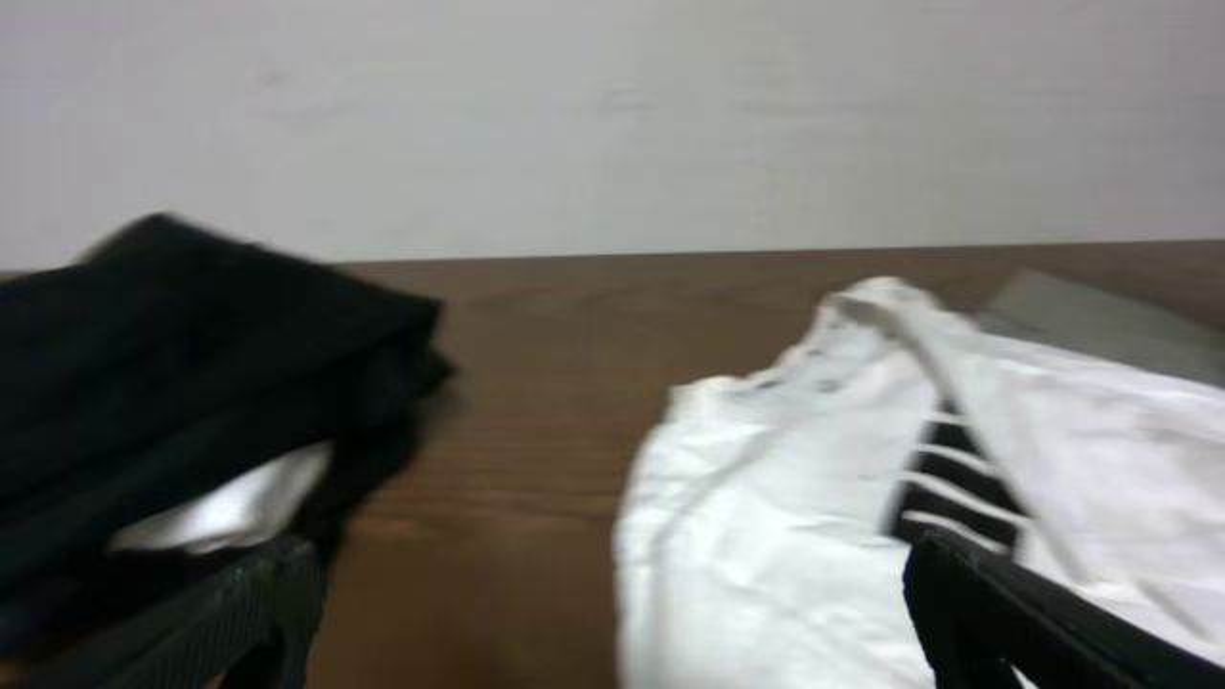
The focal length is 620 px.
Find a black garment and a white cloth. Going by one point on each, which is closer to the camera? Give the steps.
Black garment: at (201, 355), depth ≈ 27.9 cm
White cloth: at (240, 515), depth ≈ 23.6 cm
Compare the depths: 23.6 < 27.9
Closer: white cloth
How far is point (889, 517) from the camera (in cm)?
32.7
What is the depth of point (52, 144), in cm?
53.9
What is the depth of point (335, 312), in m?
0.323
